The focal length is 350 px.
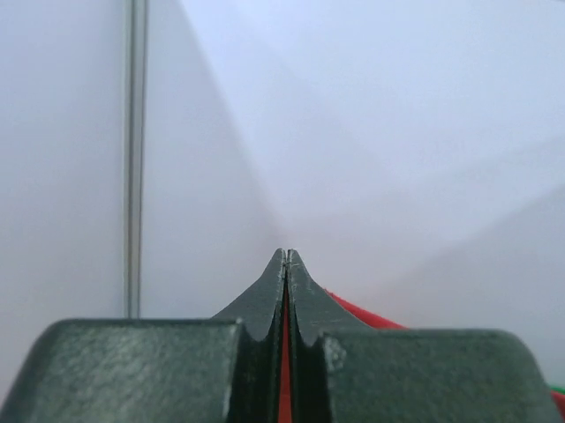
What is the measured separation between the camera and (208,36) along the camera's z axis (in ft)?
1.954

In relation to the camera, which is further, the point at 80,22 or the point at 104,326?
the point at 80,22

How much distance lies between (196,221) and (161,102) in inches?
9.85

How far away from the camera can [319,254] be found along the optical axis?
771mm

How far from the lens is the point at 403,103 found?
643 millimetres

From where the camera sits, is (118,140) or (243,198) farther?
(243,198)

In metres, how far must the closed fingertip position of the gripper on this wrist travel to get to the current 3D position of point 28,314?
0.478

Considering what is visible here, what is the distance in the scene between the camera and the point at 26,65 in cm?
39.0

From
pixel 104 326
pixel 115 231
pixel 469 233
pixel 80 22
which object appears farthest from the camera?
pixel 469 233

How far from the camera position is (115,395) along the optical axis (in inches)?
1.16

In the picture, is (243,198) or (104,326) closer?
(104,326)

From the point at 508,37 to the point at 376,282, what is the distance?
544mm

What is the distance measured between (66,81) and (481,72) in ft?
2.220

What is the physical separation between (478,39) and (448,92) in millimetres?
97

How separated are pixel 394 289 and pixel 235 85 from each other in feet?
1.867

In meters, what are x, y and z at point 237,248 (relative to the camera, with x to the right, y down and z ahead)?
(-0.115, 0.078, 0.769)

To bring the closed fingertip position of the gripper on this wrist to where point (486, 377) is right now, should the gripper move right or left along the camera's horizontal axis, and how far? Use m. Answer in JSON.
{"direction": "right", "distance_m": 0.019}

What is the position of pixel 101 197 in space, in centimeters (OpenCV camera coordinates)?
(-33.0, -2.9, 60.2)

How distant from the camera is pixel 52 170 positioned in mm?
460

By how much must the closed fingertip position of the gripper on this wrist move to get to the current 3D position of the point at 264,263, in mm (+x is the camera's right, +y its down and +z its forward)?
(-54, 91, 634)

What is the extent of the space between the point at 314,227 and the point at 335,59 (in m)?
0.335

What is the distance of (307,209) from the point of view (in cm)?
72.8

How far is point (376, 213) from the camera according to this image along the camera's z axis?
0.731 meters

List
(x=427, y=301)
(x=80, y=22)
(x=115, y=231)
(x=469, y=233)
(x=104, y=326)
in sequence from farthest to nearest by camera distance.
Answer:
(x=427, y=301) → (x=469, y=233) → (x=115, y=231) → (x=80, y=22) → (x=104, y=326)

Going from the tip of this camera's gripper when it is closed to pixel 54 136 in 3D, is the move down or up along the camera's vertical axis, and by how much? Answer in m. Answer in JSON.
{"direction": "up", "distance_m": 0.124}

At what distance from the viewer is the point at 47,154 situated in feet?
1.460

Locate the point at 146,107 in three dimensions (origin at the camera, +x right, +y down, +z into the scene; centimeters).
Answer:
(-26.6, -20.0, 64.4)
